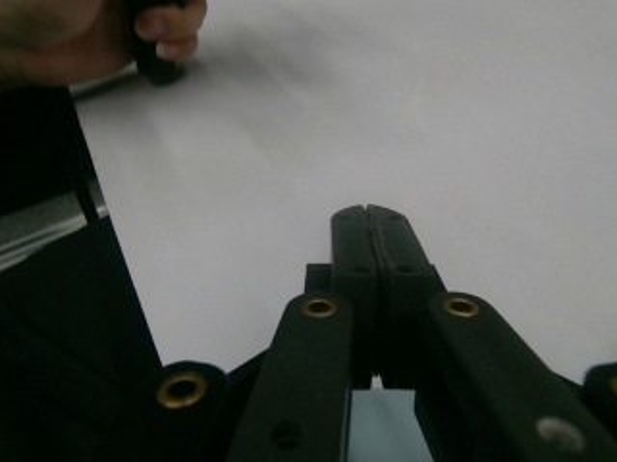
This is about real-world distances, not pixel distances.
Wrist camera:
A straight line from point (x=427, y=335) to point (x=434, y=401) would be 0.011 metres long.
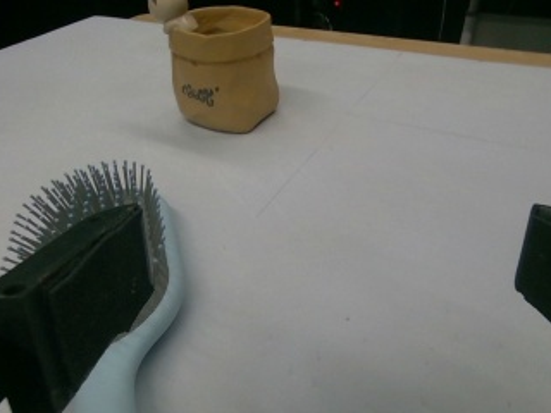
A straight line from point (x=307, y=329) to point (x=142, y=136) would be 0.221 metres long.
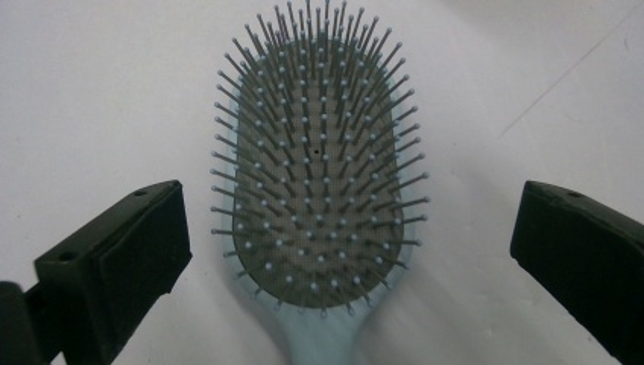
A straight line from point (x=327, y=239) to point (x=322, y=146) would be 0.029 metres long.
